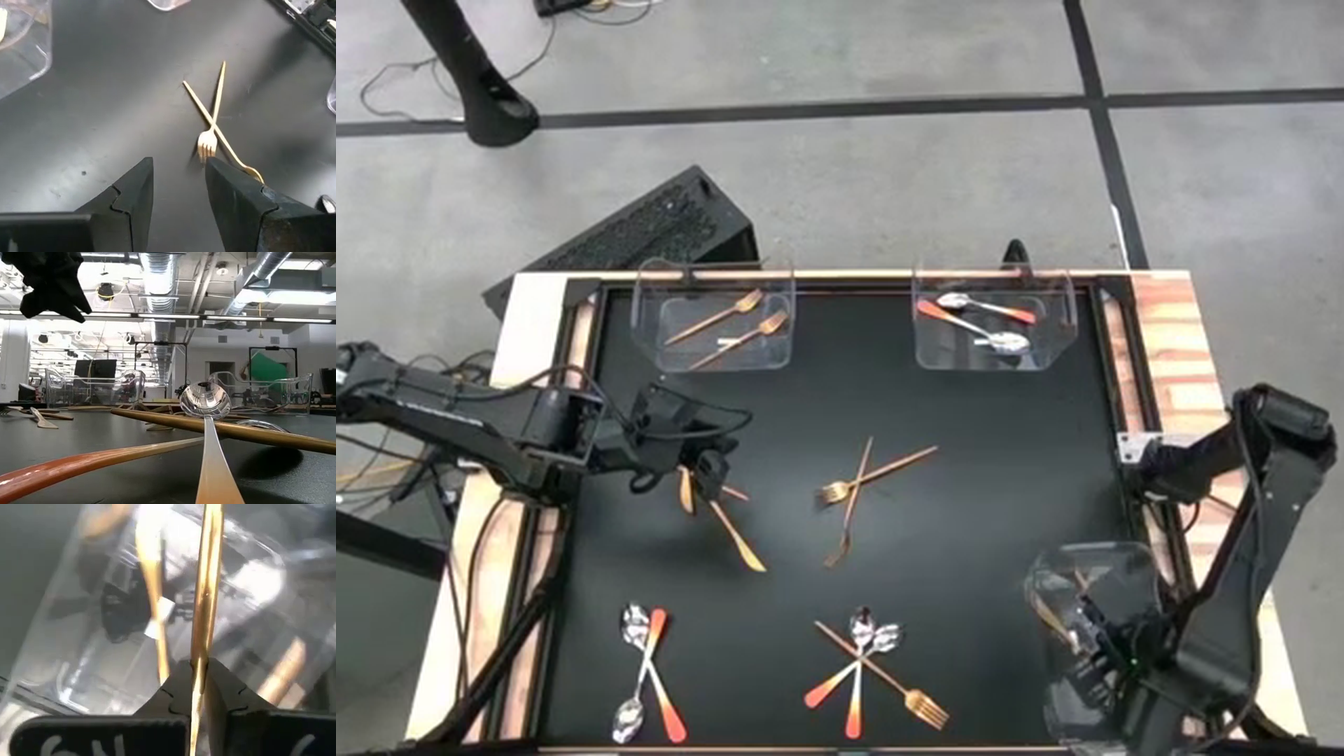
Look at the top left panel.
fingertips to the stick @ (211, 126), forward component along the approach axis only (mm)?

218

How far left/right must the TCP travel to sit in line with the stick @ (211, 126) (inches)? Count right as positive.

+2.6

